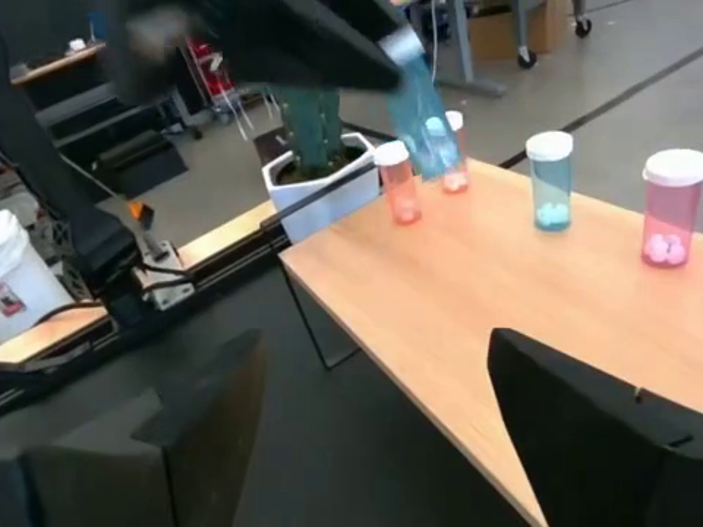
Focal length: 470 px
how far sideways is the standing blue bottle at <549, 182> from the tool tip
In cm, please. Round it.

right by 13

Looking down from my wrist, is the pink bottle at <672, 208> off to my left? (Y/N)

N

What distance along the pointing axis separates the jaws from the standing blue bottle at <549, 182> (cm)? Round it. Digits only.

21

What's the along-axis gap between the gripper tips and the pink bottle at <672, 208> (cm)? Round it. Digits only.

15

